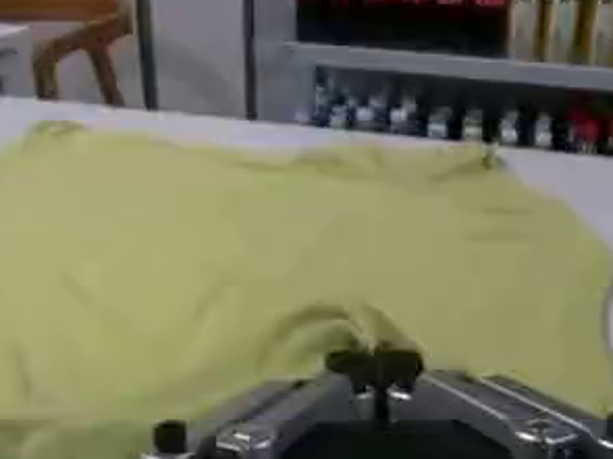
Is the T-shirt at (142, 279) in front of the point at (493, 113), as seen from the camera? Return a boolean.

True

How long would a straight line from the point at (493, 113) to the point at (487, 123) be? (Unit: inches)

Approximately 1.9in

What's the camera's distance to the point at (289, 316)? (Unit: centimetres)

Approximately 36.4cm

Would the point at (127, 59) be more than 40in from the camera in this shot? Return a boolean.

True

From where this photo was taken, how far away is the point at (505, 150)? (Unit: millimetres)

Approximately 634mm

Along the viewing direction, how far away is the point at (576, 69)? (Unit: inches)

Approximately 48.6in

